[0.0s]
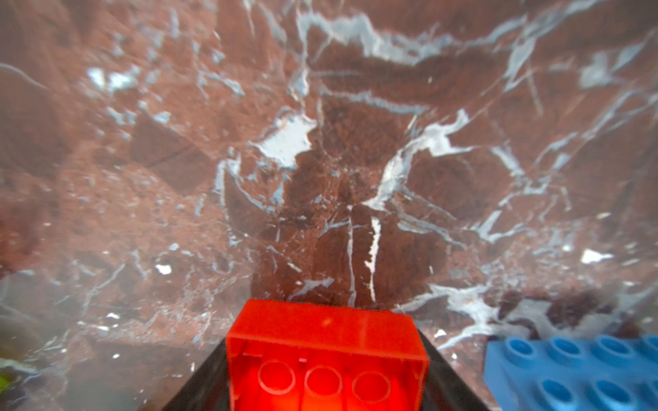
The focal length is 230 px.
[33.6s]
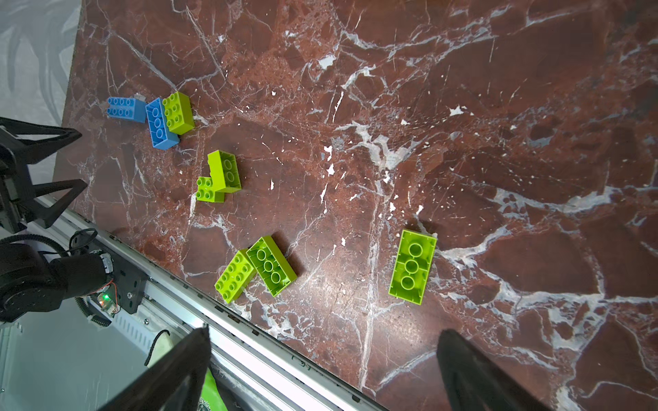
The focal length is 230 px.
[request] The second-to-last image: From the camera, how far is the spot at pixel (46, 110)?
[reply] 8.8 cm.
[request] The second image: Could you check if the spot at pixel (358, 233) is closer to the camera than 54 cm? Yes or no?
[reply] Yes.
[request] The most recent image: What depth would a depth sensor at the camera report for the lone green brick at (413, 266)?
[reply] 23.4 cm.
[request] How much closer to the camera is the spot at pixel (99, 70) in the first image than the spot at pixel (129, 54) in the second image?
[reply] 32.4 cm.
